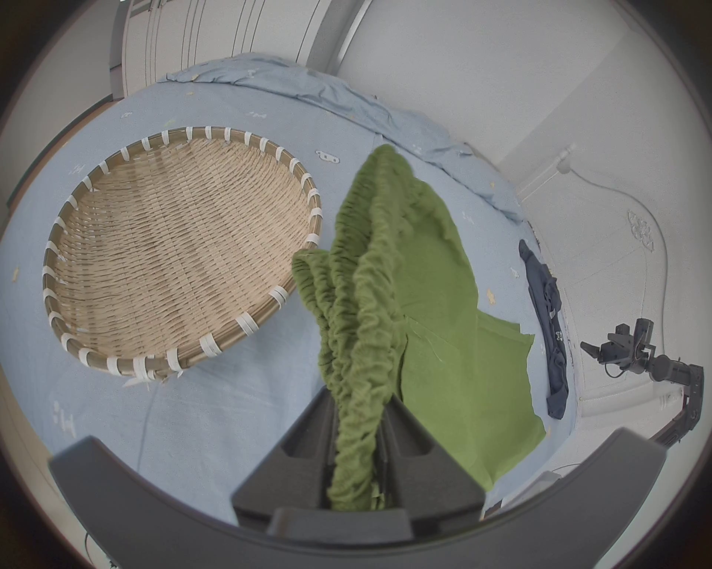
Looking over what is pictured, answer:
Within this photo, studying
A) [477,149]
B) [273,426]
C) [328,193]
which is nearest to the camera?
[273,426]

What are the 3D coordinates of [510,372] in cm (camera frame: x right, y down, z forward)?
(29.2, 16.4, 28.2)

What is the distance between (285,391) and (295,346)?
45mm

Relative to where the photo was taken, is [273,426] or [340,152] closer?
[273,426]

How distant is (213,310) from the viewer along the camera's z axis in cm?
15.6

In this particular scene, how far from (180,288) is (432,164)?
2.382ft

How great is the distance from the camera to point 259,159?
196 millimetres

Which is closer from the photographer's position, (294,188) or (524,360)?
(294,188)

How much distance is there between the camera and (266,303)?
0.12 m

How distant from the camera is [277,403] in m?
0.15

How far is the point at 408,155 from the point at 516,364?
622 millimetres

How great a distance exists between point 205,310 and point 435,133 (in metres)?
0.88

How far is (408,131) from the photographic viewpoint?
0.52 m

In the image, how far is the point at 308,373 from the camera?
6.92 inches

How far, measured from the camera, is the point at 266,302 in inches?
4.61

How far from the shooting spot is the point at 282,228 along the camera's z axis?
0.655ft

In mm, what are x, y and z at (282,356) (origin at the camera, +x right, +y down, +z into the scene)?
(-71, 69, 173)

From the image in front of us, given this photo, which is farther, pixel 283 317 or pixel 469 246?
pixel 469 246

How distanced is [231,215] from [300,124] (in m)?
0.34

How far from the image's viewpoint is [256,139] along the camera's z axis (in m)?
0.18

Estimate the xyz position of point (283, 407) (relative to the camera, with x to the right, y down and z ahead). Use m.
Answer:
(-0.067, 0.113, 0.154)

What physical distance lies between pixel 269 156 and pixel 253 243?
108mm

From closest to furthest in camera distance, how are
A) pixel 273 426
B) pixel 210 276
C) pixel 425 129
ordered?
1. pixel 273 426
2. pixel 210 276
3. pixel 425 129
